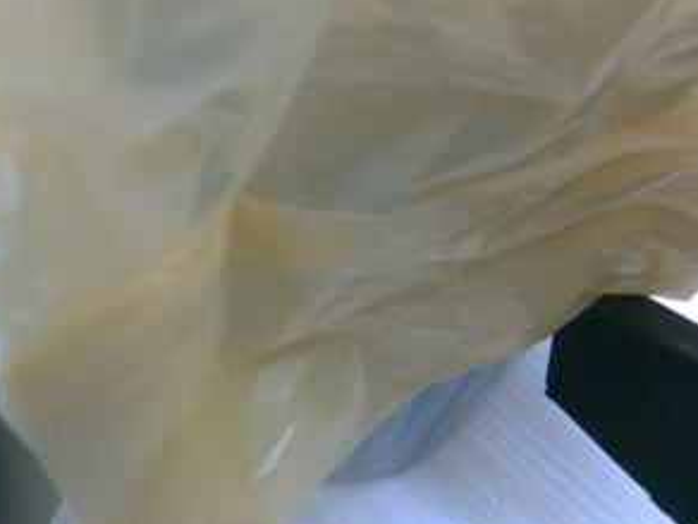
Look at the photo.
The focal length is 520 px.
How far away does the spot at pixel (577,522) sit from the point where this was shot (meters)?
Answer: Depth: 0.196 meters.
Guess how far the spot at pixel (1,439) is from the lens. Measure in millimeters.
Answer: It's roughly 60 millimeters from the lens.
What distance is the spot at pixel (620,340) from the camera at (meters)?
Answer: 0.085 meters.
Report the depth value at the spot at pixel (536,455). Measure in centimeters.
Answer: Roughly 21.0 centimeters.
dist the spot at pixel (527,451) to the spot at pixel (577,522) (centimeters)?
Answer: About 2.8 centimeters apart.
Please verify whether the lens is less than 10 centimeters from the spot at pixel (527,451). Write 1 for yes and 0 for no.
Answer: 0
